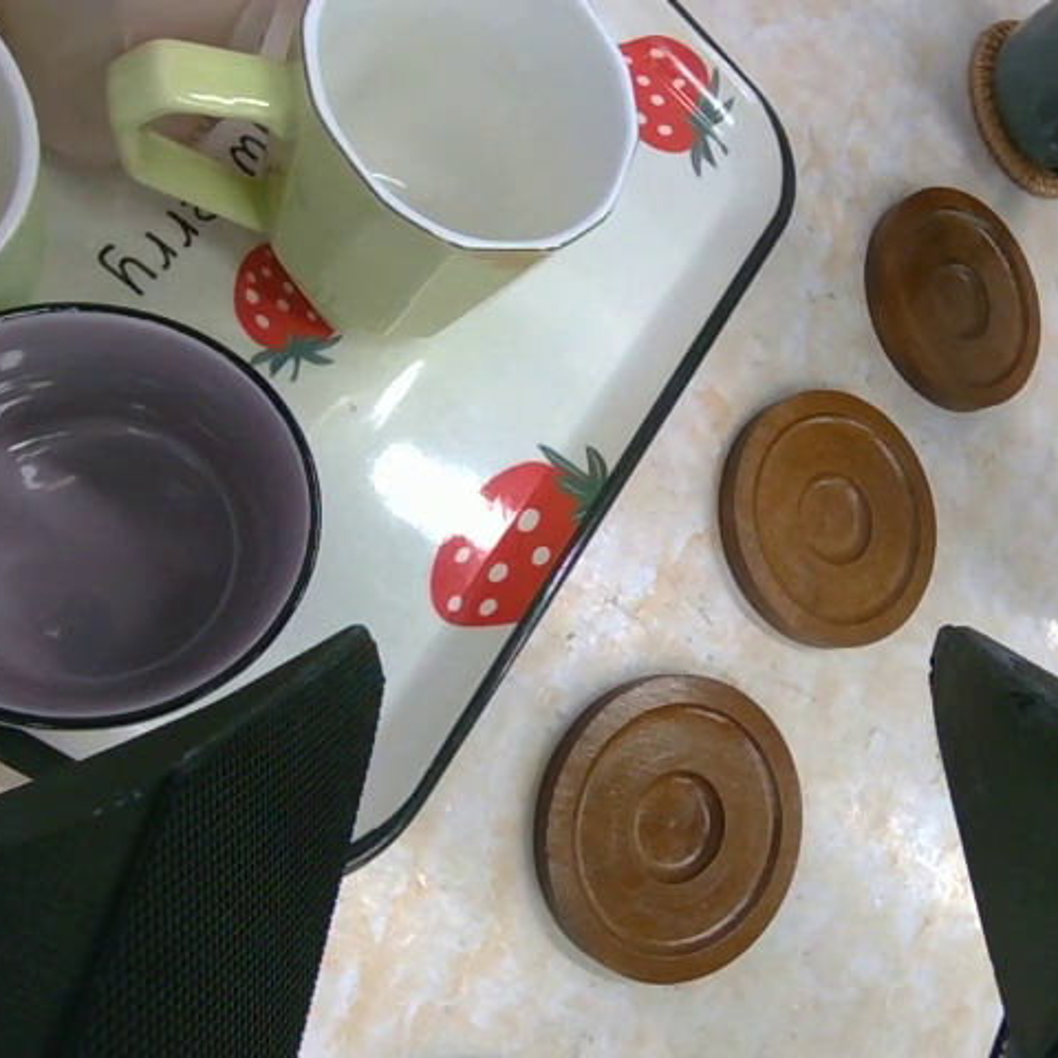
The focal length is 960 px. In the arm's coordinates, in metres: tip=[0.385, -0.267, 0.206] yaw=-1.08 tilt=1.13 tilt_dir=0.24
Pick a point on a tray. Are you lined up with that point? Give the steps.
Tray: at (479, 428)
Spot straight below the gripper: (388, 688)
Gap right in the picture ≈ 0.025 m
Gap up in the picture ≈ 0.090 m
Picture right, in the arm's axes = (cos(yaw), sin(yaw)) = (cos(-1.08), sin(-1.08)) = (0.471, -0.882)
Picture up, in the arm's axes = (-sin(yaw), cos(yaw)) = (0.882, 0.471)
Move = gap right × picture right + gap up × picture up = 0.025 × (0.471, -0.882) + 0.090 × (0.882, 0.471) = (0.091, 0.020) m
Goal = tip + move = (0.385, -0.267) + (0.091, 0.020) = (0.476, -0.247) m
Distance to move = √(0.091² + 0.020²) = 0.093 m
Lined up (within 0.02 m)? 0.093 ≥ 0.02, so no
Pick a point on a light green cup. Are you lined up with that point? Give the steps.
Light green cup: at (448, 111)
Spot straight below the gripper: (388, 688)
Gap right in the picture ≈ -0.009 m (measured in the arm's xy plane; from this camera angle, the point appears right of the landing spot)
Gap up in the picture ≈ 0.164 m
Picture right, in the arm's axes = (cos(yaw), sin(yaw)) = (cos(-1.08), sin(-1.08)) = (0.471, -0.882)
Picture up, in the arm's axes = (-sin(yaw), cos(yaw)) = (0.882, 0.471)
Move = gap right × picture right + gap up × picture up = -0.009 × (0.471, -0.882) + 0.164 × (0.882, 0.471) = (0.140, 0.085) m
Goal = tip + move = (0.385, -0.267) + (0.140, 0.085) = (0.525, -0.182) m
Distance to move = √(0.140² + 0.085²) = 0.164 m
Lined up (within 0.02 m)? 0.164 ≥ 0.02, so no
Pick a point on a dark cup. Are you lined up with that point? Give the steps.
Dark cup: at (71, 494)
Spot straight below the gripper: (388, 688)
Gap right in the picture ≈ -0.094 m
Gap up in the picture ≈ 0.050 m
Picture right, in the arm's axes = (cos(yaw), sin(yaw)) = (cos(-1.08), sin(-1.08)) = (0.471, -0.882)
Picture up, in the arm's axes = (-sin(yaw), cos(yaw)) = (0.882, 0.471)
Move = gap right × picture right + gap up × picture up = -0.094 × (0.471, -0.882) + 0.050 × (0.882, 0.471) = (0.000, 0.106) m
Goal = tip + move = (0.385, -0.267) + (0.000, 0.106) = (0.385, -0.161) m
Distance to move = √(0.000² + 0.106²) = 0.106 m
Lined up (within 0.02 m)? 0.106 ≥ 0.02, so no
